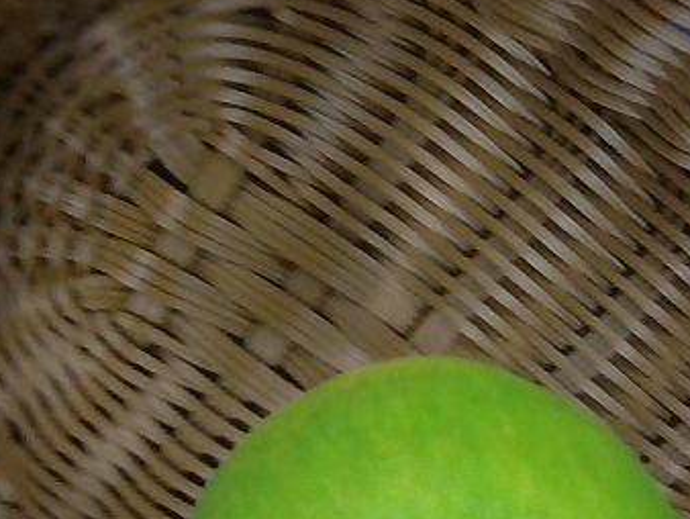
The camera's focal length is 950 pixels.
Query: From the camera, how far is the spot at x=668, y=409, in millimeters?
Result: I'd say 234 millimeters.
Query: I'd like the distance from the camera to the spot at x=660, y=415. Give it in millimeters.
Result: The spot at x=660, y=415 sits about 236 millimeters away.
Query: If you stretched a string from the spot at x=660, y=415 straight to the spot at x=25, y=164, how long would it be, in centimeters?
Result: About 16.4 centimeters.
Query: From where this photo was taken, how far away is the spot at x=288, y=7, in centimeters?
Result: 21.2 centimeters, roughly.
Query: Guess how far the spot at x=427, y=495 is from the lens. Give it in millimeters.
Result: It's roughly 119 millimeters from the lens.
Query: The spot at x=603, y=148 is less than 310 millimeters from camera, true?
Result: yes
